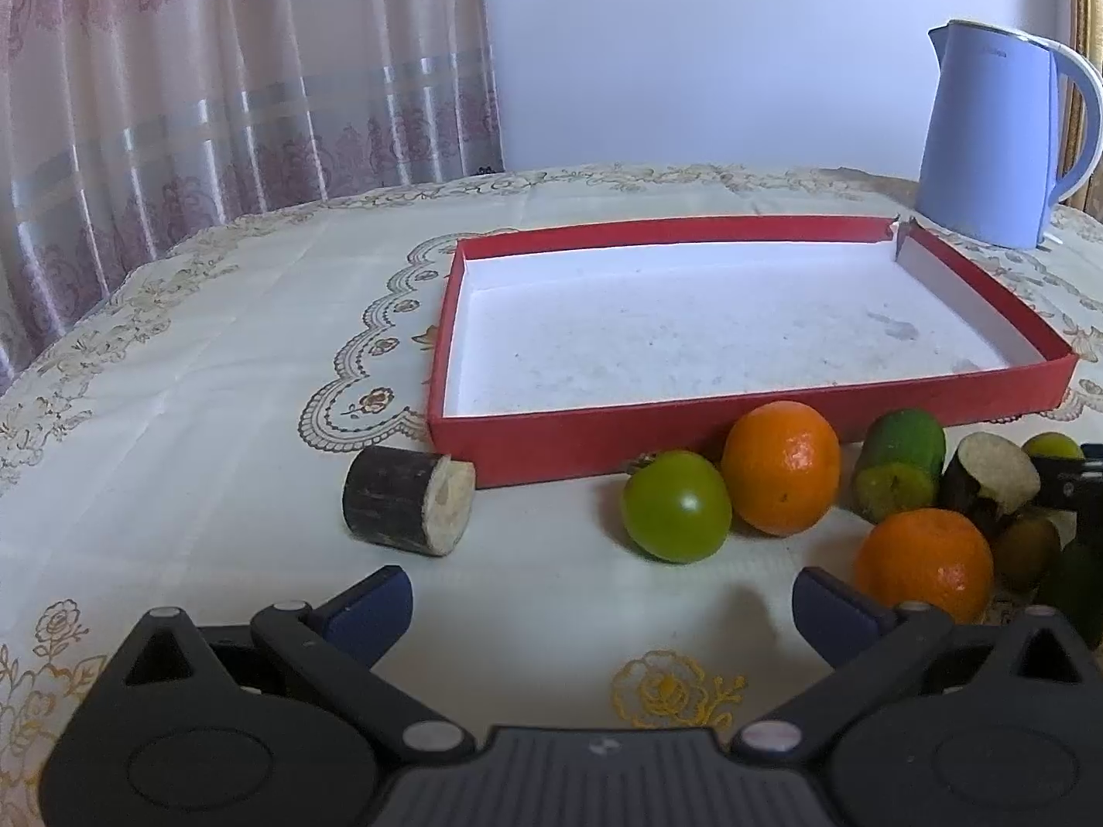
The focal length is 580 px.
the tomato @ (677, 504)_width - 3 centimetres
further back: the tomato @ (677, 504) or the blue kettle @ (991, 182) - the blue kettle
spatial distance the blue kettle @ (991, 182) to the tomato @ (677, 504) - 51 centimetres
